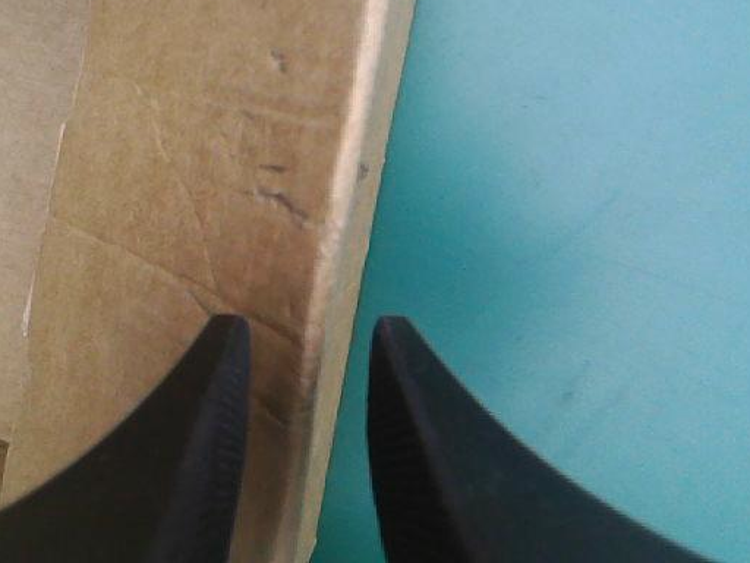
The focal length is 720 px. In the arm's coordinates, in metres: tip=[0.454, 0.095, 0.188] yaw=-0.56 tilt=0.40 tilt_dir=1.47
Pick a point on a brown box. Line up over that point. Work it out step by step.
Brown box: pixel (112, 126)
Where the gripper would land: (308, 367)
Error right in the image ≈ -0.057 m
Error up in the image ≈ 0.042 m
Image right, in the arm's axes = (cos(yaw), sin(yaw)) = (cos(-0.56), sin(-0.56)) = (0.847, -0.531)
Image up, in the arm's axes = (-sin(yaw), cos(yaw)) = (0.531, 0.847)
Move = error right × image right + error up × image up = -0.057 × (0.847, -0.531) + 0.042 × (0.531, 0.847) = (-0.026, 0.066) m
Target = tip + move = (0.454, 0.095) + (-0.026, 0.066) = (0.428, 0.161) m
Distance to move = √((-0.026)² + 0.066²) = 0.071 m
Lined up before the move (within 0.02 m)? 0.071 ≥ 0.02, so no
